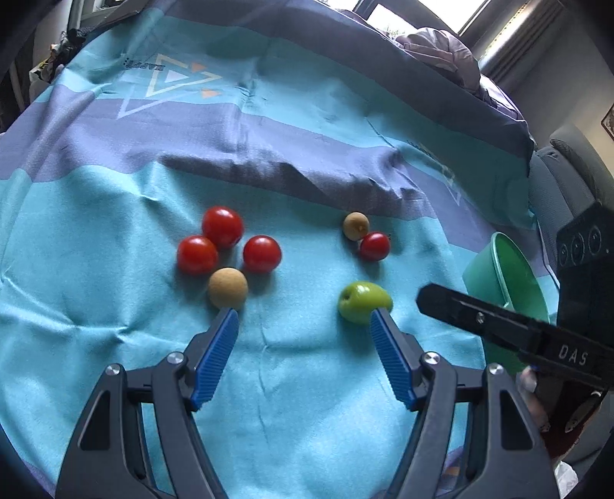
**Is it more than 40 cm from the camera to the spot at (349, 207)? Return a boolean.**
False

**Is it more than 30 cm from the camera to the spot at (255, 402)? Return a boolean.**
False

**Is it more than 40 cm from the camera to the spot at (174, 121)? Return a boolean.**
False

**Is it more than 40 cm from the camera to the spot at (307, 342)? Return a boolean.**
False

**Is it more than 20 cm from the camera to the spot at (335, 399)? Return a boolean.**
False

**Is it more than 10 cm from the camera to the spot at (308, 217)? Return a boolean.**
True

